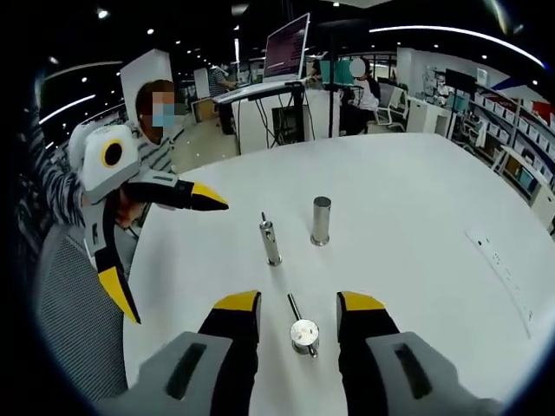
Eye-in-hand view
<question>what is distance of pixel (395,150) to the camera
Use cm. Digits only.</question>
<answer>45.5</answer>
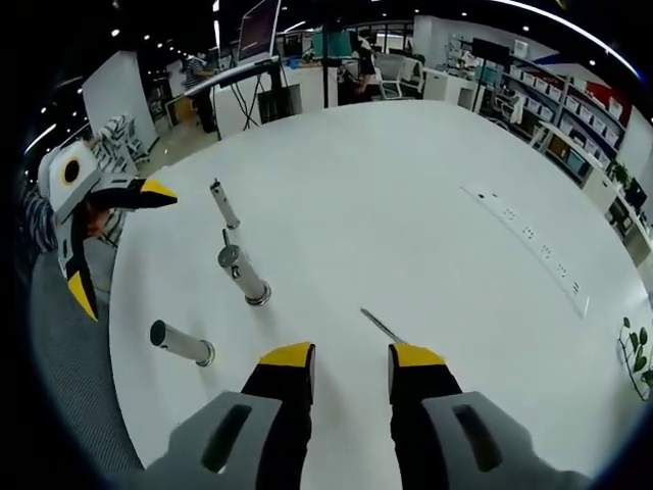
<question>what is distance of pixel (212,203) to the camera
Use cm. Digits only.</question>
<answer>27.6</answer>
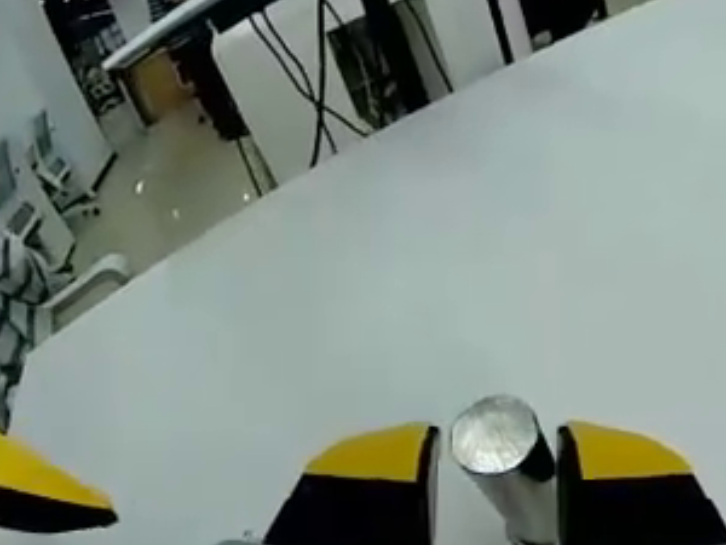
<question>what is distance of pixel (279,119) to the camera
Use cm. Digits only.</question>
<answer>181.5</answer>
